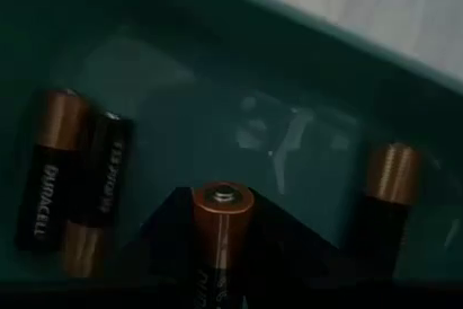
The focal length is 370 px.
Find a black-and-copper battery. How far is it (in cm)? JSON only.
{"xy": [56, 149], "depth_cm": 10.5}
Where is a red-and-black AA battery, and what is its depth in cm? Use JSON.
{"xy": [94, 205], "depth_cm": 10.7}
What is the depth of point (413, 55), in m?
0.117
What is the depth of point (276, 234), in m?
0.074
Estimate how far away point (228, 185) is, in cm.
9.5
